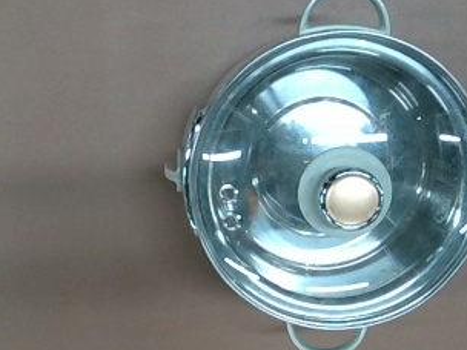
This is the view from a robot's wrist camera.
Query: Set the gripper width for the pot: how wide is it?
Result: about 243mm
Query: How far back from the lens is the pot?
Result: about 420mm
